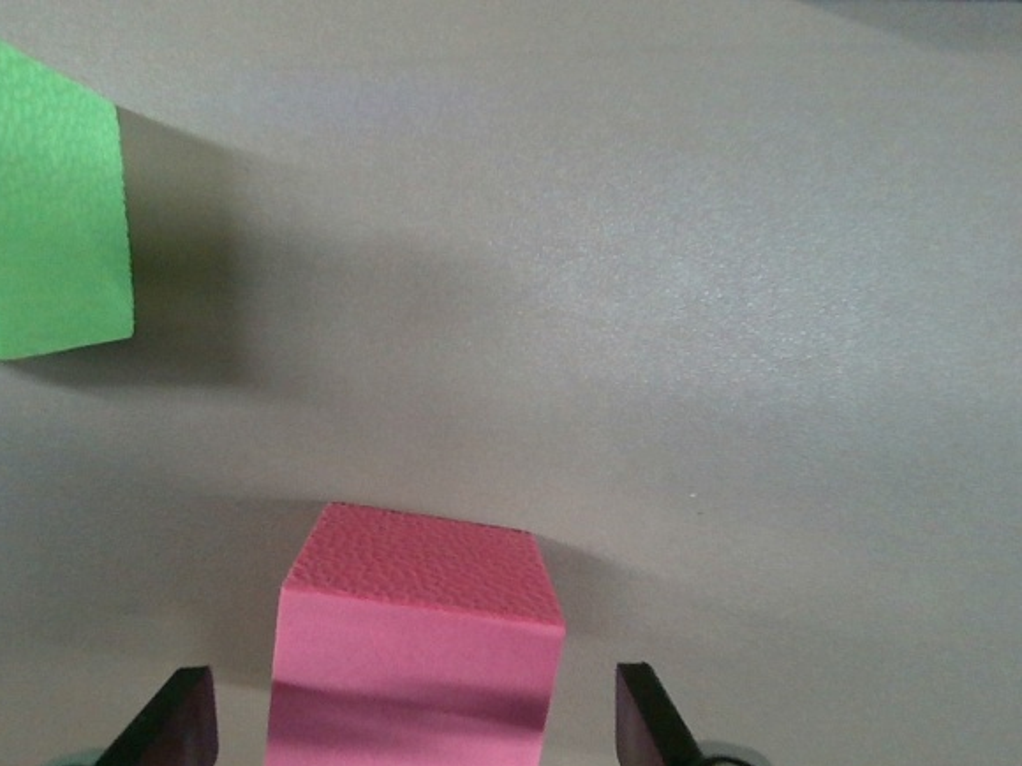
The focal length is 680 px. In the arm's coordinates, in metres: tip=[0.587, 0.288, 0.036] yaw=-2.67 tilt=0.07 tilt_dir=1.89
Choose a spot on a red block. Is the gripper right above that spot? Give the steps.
Red block: at (414, 694)
Spot straight below the gripper: (417, 673)
Error right in the picture ≈ 0.000 m
Error up in the picture ≈ 0.005 m, ignoring height (the point only appears below the landing spot because of the viewpoint)
Picture right, in the arm's axes = (cos(yaw), sin(yaw)) = (cos(-2.67), sin(-2.67)) = (-0.891, -0.454)
Picture up, in the arm's axes = (-sin(yaw), cos(yaw)) = (0.454, -0.891)
Move = error right · picture right + error up · picture up = 0.000 · (-0.891, -0.454) + 0.005 · (0.454, -0.891) = (0.002, -0.004) m
Goal = tip + move = (0.587, 0.288) + (0.002, -0.004) = (0.589, 0.284) m
Length of the move = √(0.002² + (-0.004)²) = 0.004 m
Lined up (within 0.02 m)? 0.004 < 0.02, so yes
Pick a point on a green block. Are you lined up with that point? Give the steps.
Green block: at (9, 196)
Spot straight below the gripper: (417, 673)
Error right in the picture ≈ -0.076 m
Error up in the picture ≈ 0.109 m
Picture right, in the arm's axes = (cos(yaw), sin(yaw)) = (cos(-2.67), sin(-2.67)) = (-0.891, -0.454)
Picture up, in the arm's axes = (-sin(yaw), cos(yaw)) = (0.454, -0.891)
Move = error right · picture right + error up · picture up = -0.076 · (-0.891, -0.454) + 0.109 · (0.454, -0.891) = (0.117, -0.063) m
Goal = tip + move = (0.587, 0.288) + (0.117, -0.063) = (0.704, 0.225) m
Length of the move = √(0.117² + (-0.063)²) = 0.133 m
Lined up (within 0.02 m)? 0.133 ≥ 0.02, so no
